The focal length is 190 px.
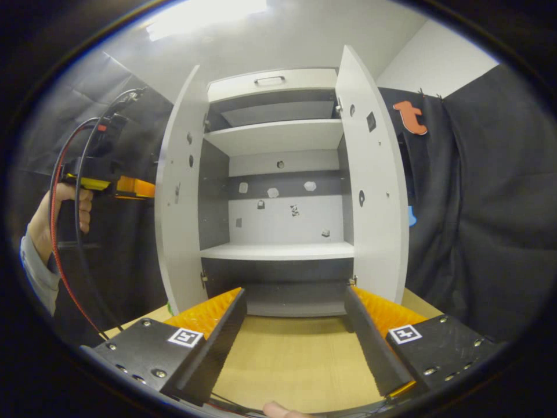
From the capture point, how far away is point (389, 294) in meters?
0.187

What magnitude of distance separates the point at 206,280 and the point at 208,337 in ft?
1.352

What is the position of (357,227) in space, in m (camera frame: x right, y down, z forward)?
(0.159, 0.042, 0.348)

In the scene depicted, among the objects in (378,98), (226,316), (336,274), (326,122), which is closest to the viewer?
(226,316)

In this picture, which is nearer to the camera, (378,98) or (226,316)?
(226,316)

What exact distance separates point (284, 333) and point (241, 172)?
1.935 ft

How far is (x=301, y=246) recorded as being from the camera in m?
0.496

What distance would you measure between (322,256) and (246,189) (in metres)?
0.357

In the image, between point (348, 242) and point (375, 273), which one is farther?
point (348, 242)

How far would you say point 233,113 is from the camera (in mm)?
496

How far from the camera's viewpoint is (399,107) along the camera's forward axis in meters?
0.502

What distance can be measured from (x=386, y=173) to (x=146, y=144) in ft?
1.989

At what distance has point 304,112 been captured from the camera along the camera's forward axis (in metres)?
0.502

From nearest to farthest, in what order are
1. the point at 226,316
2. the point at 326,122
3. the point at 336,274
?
the point at 226,316 < the point at 326,122 < the point at 336,274

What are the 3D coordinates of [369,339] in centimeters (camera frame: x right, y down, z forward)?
(4.8, 8.2, 6.8)

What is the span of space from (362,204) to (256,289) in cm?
46.0

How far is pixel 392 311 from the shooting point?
0.276 feet

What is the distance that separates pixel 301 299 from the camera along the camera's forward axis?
1.555 feet

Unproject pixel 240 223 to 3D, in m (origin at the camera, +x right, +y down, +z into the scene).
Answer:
(-0.128, 0.056, 0.608)

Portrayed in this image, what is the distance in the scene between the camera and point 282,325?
1.480 ft

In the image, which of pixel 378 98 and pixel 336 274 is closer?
pixel 378 98

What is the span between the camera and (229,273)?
0.572 m

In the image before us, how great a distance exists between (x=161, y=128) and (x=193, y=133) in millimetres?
180
